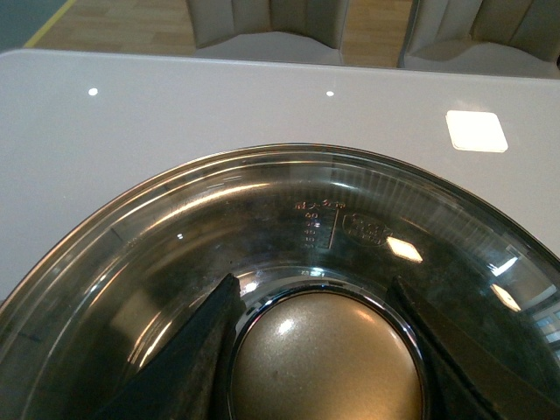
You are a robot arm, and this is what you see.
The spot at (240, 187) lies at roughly 0.179 metres from the camera.
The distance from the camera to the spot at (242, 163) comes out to 0.179 metres.
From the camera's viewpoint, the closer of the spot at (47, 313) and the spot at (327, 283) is the spot at (327, 283).
